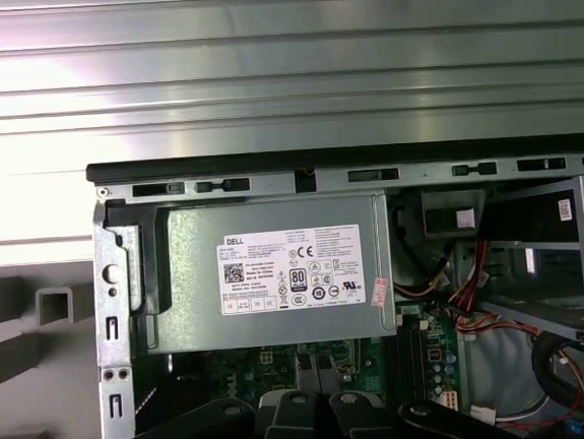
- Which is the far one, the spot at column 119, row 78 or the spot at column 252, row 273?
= spot at column 119, row 78
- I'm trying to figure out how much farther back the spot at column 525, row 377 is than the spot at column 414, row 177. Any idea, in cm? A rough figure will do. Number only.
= 16
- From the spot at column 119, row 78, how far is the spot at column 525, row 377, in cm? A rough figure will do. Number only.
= 47
